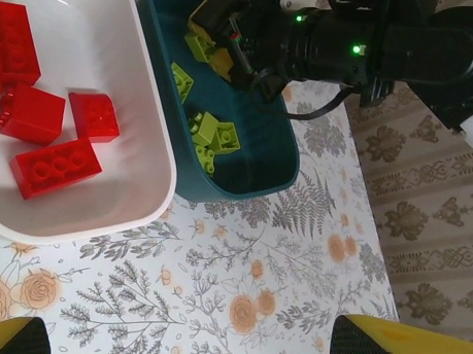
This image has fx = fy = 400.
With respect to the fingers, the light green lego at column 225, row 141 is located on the right.
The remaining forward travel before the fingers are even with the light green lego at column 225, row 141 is 14.0 inches.
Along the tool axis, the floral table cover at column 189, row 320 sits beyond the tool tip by 8.7 inches.
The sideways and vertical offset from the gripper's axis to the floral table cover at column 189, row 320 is 0.2 inches to the right and 8.3 inches down.
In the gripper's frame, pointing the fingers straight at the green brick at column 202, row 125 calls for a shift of 0.7 inches to the right and 2.0 inches down.
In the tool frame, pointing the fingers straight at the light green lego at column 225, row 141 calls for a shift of 1.8 inches to the right and 3.0 inches down.
